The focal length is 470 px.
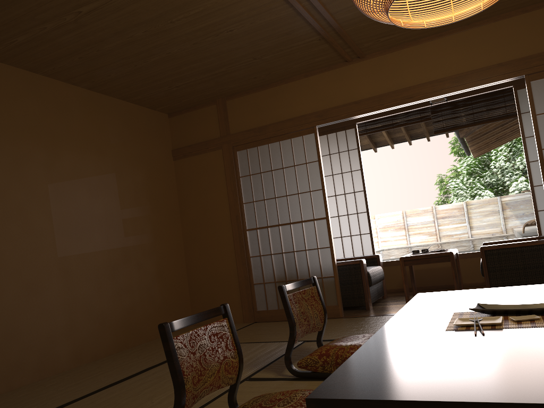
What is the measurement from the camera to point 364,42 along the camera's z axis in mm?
4265

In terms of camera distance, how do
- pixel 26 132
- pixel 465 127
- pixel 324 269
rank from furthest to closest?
pixel 324 269
pixel 465 127
pixel 26 132

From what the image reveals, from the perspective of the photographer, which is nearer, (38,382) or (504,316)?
(504,316)

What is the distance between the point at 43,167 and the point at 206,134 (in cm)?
191

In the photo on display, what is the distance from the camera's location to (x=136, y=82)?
4495mm

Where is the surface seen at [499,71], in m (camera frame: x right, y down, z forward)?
(1.95, -1.21, 4.04)

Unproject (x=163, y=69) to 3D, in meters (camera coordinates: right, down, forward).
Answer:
(-0.98, -1.31, 4.27)

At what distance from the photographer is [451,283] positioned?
578 cm

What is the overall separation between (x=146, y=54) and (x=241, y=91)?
142 centimetres

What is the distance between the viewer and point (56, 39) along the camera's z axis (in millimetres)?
3465

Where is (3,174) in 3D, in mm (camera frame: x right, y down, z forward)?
(-2050, -298, 3603)

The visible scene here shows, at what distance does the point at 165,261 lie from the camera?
5.16 m

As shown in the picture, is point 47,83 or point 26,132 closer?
point 26,132

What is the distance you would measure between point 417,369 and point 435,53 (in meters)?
3.60

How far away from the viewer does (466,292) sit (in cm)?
282

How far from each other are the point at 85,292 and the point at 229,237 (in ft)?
5.43

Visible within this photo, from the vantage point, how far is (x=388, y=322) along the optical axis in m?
2.22

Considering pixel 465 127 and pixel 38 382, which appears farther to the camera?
pixel 465 127

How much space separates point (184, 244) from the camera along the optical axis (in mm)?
5488

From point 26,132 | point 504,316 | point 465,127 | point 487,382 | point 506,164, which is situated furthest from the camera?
point 506,164

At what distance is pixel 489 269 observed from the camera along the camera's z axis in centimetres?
440

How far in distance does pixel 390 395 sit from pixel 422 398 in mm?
85

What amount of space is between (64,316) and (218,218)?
76.7 inches
